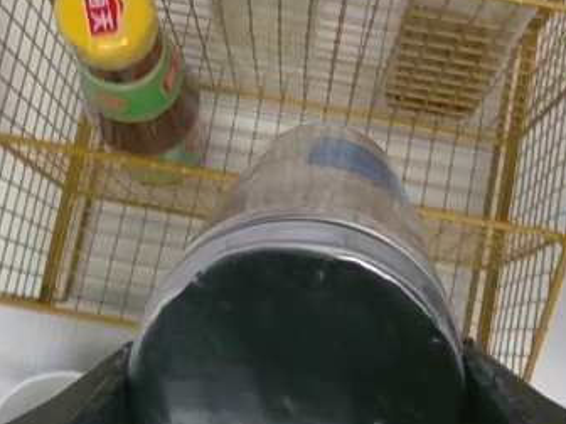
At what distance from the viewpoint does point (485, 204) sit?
1.506 ft

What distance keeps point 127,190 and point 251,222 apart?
0.35 m

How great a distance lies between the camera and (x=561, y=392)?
0.44 meters

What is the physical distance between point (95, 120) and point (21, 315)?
196 millimetres

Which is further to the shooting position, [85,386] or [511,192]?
[511,192]

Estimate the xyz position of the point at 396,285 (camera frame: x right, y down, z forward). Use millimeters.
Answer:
(18, 12, 112)

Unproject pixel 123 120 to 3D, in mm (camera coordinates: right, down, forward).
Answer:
(-65, -37, 304)

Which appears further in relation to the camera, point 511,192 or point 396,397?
point 511,192

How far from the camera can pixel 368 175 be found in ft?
0.53

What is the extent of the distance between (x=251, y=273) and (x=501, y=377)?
0.04 m

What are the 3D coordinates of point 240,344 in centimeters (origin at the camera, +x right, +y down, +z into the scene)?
(-0.7, 2.1, 11.5)

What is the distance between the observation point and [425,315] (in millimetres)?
113

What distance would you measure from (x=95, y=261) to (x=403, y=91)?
0.709 ft

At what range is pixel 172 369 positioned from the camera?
117mm

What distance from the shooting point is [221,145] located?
468 mm

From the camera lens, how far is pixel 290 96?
45.0cm

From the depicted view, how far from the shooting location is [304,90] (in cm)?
44.3

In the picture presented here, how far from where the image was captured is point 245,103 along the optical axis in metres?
0.47

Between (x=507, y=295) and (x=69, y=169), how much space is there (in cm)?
27.9

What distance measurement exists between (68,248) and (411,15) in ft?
0.88
